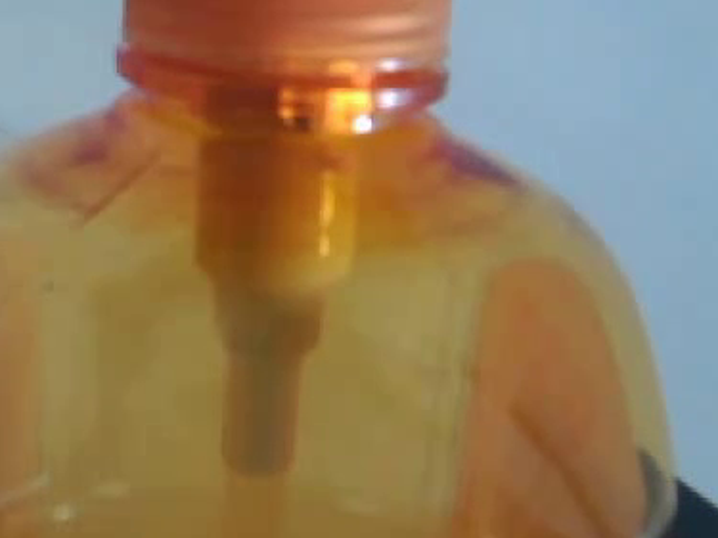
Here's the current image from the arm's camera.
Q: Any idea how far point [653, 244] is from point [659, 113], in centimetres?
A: 6.6
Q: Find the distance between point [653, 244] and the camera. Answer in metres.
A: 0.482
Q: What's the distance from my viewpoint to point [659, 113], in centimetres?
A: 45.3
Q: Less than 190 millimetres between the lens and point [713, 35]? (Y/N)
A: N.
